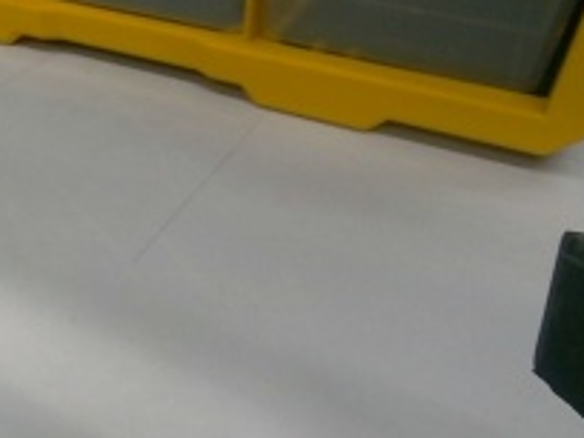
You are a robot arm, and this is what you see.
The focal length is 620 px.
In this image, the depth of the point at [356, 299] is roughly 7.7 inches.
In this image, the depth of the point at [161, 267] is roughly 7.7 inches.
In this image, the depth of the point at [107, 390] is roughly 6.2 inches.
